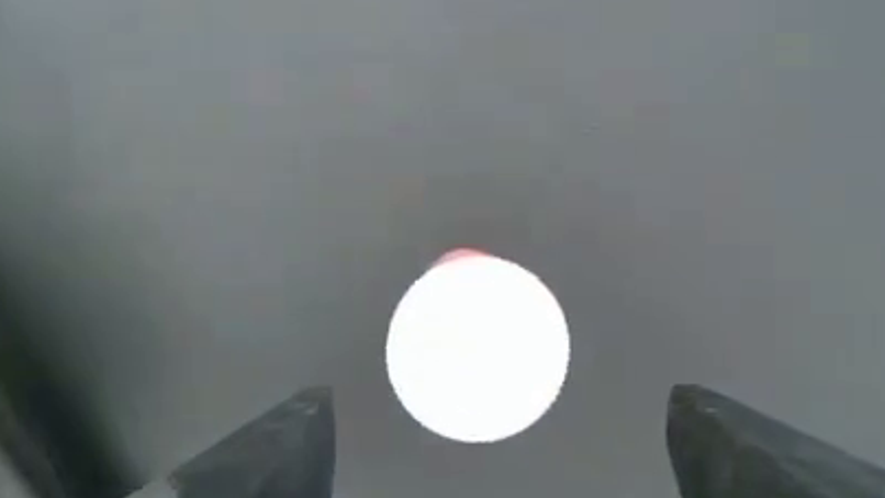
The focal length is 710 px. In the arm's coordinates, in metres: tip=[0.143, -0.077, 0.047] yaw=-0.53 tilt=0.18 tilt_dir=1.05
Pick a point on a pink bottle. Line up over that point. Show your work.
Pink bottle: at (479, 345)
Spot straight below the gripper: (495, 417)
Offset right in the picture ≈ -0.003 m
Offset up in the picture ≈ 0.012 m
Picture right, in the arm's axes = (cos(yaw), sin(yaw)) = (cos(-0.53), sin(-0.53)) = (0.863, -0.506)
Picture up, in the arm's axes = (-sin(yaw), cos(yaw)) = (0.506, 0.863)
Move = offset right × picture right + offset up × picture up = -0.003 × (0.863, -0.506) + 0.012 × (0.506, 0.863) = (0.003, 0.012) m
New position = tip + move = (0.143, -0.077) + (0.003, 0.012) = (0.146, -0.065) m
Distance to move = √(0.003² + 0.012²) = 0.012 m
Lined up to begin with (within 0.02 m)? 0.012 < 0.02, so yes
